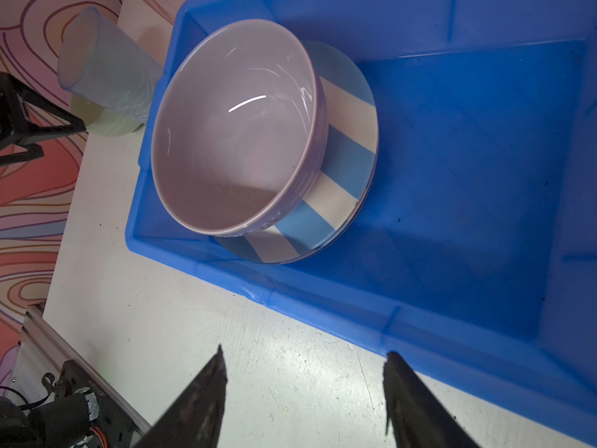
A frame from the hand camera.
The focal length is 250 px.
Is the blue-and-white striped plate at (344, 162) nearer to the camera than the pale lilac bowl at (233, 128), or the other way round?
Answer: Pretty sure it's the blue-and-white striped plate.
